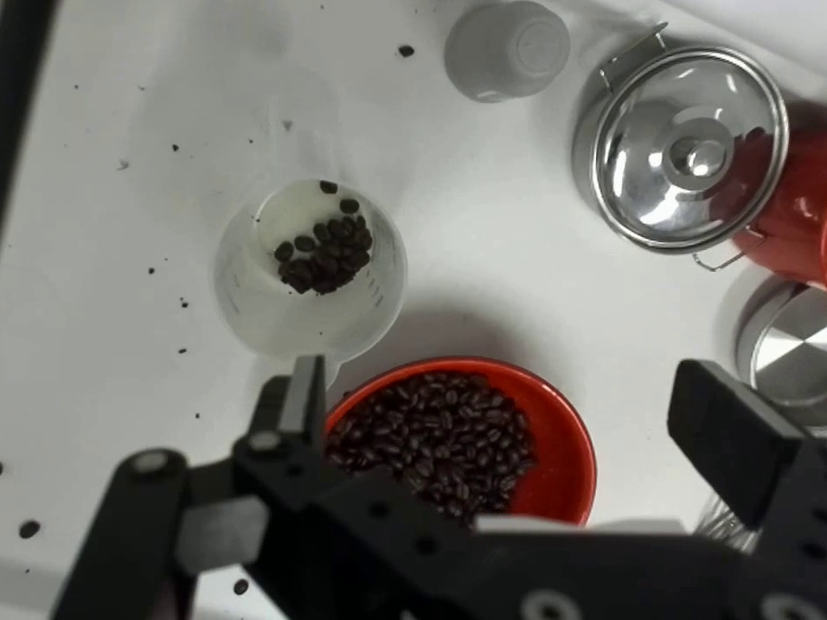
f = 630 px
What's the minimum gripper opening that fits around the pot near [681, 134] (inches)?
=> 3.9 in
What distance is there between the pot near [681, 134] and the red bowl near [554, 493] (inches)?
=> 8.4 in
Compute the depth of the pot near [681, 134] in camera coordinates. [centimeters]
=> 29.9 cm
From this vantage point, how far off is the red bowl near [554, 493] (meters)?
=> 0.383 m
